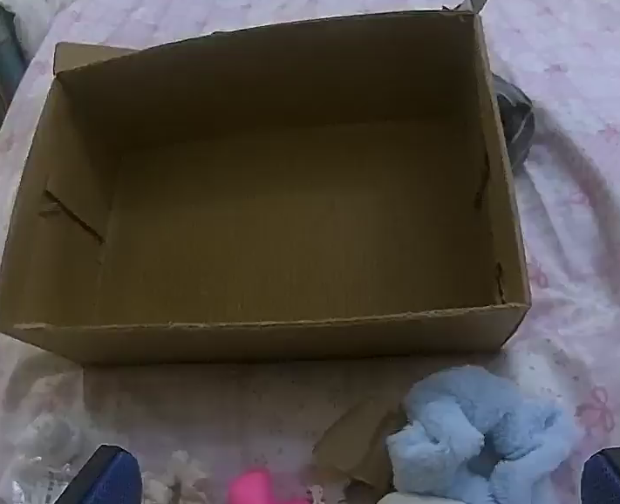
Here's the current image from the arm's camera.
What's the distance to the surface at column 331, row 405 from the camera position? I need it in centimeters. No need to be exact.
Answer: About 28 cm
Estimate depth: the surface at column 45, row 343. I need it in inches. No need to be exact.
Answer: About 11 in
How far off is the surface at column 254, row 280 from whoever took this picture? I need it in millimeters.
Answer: About 350 mm
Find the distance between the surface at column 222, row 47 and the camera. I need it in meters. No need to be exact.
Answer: About 0.32 m
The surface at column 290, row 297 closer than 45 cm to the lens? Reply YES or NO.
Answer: YES
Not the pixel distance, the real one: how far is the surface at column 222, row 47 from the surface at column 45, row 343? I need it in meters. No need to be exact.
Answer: About 0.21 m
